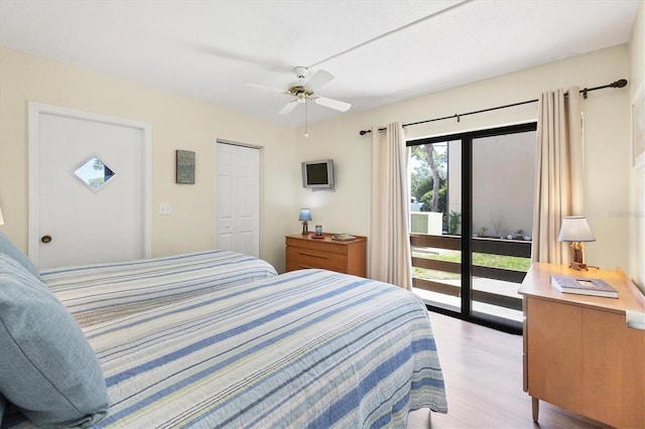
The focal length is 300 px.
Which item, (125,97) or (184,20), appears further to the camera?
(125,97)

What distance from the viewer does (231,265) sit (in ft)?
8.20

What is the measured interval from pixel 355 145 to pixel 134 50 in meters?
2.56

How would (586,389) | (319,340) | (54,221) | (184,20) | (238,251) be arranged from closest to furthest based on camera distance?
(319,340) → (586,389) → (184,20) → (54,221) → (238,251)

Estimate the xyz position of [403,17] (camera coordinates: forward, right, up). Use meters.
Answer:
(1.97, 0.53, 1.30)

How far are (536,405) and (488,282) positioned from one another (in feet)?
5.15

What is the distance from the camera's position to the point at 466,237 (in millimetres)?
3150

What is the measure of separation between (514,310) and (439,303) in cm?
74

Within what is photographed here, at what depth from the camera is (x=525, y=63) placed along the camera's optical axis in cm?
259

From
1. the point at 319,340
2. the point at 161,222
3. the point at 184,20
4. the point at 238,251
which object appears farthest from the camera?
the point at 238,251

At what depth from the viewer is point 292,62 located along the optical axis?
2.59 m

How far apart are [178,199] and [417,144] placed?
2852mm

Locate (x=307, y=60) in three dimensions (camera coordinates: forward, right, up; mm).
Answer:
(2559, -125, 1317)

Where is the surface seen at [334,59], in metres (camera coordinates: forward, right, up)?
(2.55, 0.10, 1.32)

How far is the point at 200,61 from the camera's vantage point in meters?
2.58

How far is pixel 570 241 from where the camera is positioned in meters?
2.05

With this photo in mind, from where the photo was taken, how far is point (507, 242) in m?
2.98

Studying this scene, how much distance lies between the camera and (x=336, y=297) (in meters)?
1.66

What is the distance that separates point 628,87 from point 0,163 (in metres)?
4.86

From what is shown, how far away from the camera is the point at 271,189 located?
4.42 m

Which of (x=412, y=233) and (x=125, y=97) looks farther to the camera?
(x=412, y=233)

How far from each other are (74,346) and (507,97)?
3.41 m

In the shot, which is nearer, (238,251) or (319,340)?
(319,340)
